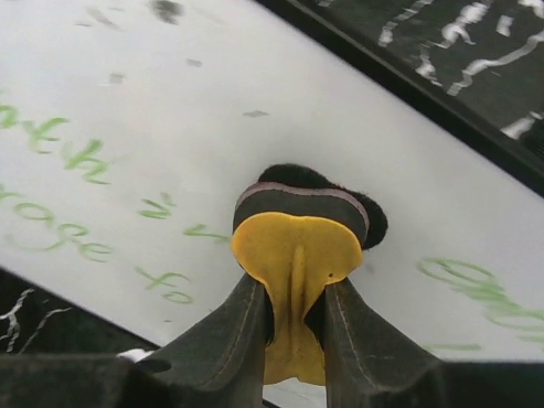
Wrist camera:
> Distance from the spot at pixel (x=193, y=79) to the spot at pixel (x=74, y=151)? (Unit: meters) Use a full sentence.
The spot at pixel (x=74, y=151) and the spot at pixel (x=193, y=79) are 0.057 meters apart.
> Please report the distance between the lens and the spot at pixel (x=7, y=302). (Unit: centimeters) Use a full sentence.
The distance between the lens and the spot at pixel (x=7, y=302) is 31.4 centimeters.
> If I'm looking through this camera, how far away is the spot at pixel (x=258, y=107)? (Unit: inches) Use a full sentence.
The spot at pixel (x=258, y=107) lies at roughly 4.8 inches from the camera.
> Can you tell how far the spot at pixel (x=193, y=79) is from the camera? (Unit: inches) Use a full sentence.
The spot at pixel (x=193, y=79) appears at a camera distance of 4.8 inches.
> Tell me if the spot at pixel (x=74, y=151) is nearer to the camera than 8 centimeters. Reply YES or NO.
NO
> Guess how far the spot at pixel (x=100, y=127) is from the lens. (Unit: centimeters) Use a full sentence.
In camera coordinates, the spot at pixel (x=100, y=127) has a depth of 14.5 centimeters.
